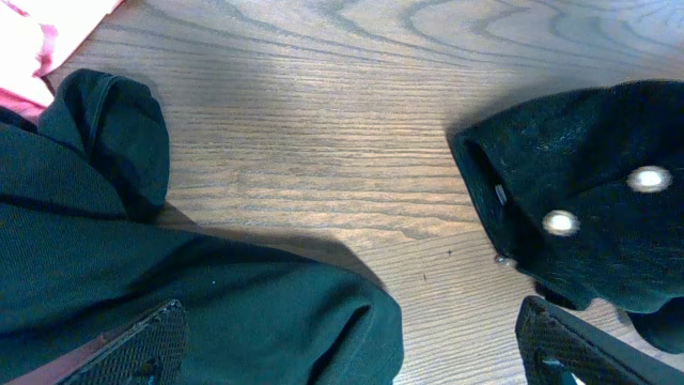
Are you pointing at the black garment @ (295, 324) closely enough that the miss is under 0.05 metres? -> nope
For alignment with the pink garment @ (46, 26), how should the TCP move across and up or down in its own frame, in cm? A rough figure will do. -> left: 23 / up: 7
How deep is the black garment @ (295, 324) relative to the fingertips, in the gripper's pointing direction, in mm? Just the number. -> 104
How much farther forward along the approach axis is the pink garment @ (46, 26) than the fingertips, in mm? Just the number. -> 222
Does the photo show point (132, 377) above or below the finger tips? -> below
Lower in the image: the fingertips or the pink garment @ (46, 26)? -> the fingertips
